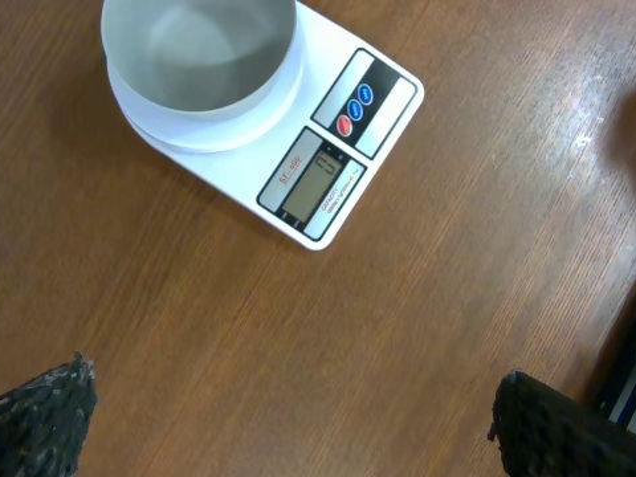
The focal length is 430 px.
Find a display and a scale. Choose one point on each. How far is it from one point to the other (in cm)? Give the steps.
Display: at (322, 171), depth ~ 31.6 cm
Scale: at (290, 158), depth ~ 31.5 cm
Offset in the image plane ~ 2.5 cm
Depth offset = 31.6 - 31.5 = 0.1 cm
Distance = sqrt(offset in the image plane**2 + depth offset**2) = sqrt(2.5**2 + 0.1**2) = 2.5 cm
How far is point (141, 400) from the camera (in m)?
0.32
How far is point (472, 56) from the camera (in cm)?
34.2
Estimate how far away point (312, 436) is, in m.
0.31
